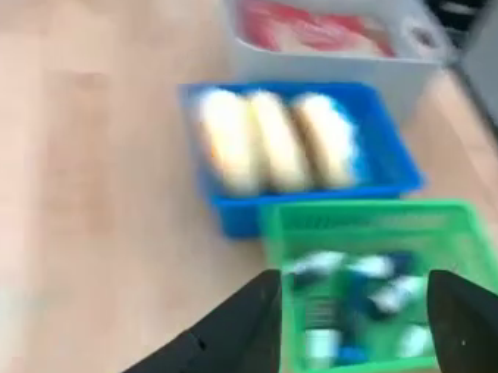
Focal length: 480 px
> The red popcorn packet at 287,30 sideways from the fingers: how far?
3.2 centimetres to the left.
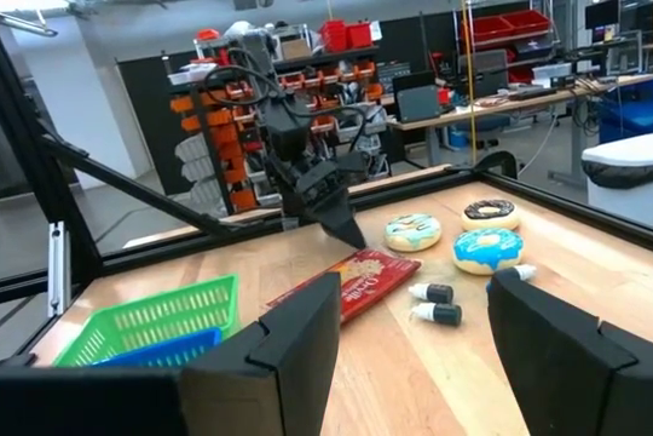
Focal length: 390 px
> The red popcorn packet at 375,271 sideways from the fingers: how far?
1.1 centimetres to the left.
